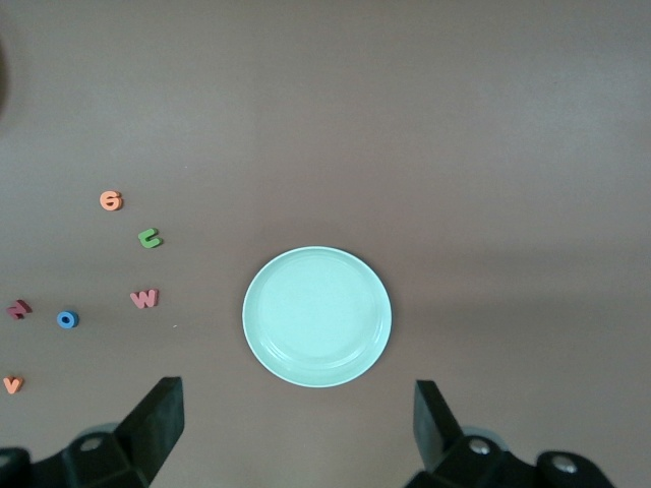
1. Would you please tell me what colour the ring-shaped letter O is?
The letter O is blue.
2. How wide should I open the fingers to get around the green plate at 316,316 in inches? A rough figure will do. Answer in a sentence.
For the green plate at 316,316, the width is 8 in.
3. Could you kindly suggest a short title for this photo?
A fitting title would be "Plate and Scattered Letters on a Plain Surface".
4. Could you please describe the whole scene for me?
A round plate sits on a plain greyish-brown surface, with several small colourful letter shapes scattered to its left. Two dark gripper parts reach in from the bottom edge of the view.
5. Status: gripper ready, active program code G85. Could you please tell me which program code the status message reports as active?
The active program code is G85.
